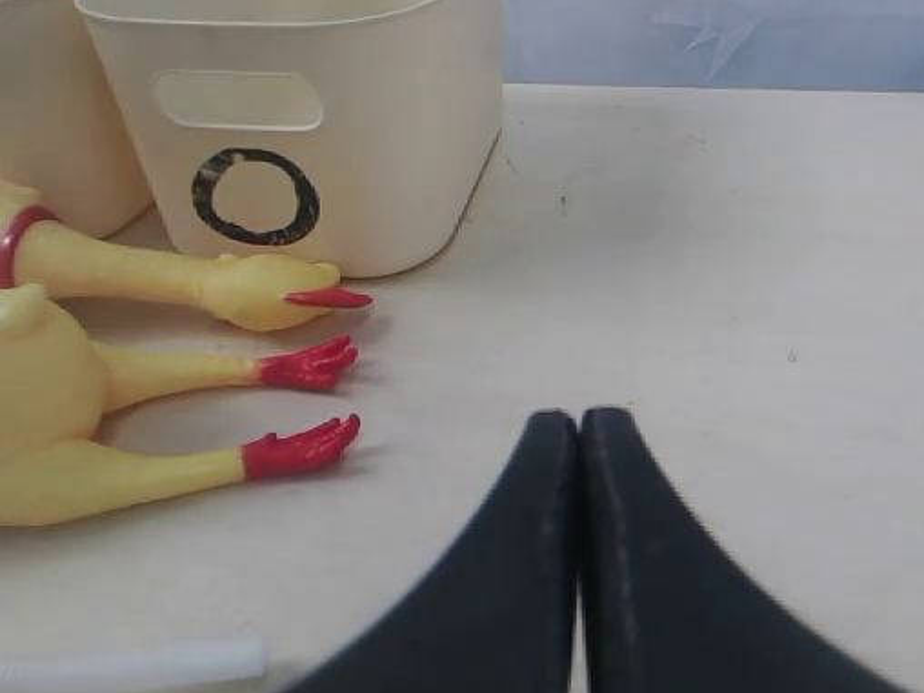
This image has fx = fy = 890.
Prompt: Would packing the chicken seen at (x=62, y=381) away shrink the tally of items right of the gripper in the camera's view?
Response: no

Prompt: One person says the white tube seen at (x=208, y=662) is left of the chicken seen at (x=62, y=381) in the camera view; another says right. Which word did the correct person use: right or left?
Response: right

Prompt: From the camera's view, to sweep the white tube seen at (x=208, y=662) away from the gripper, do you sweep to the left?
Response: yes

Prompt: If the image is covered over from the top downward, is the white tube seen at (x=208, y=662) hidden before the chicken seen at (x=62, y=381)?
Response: no

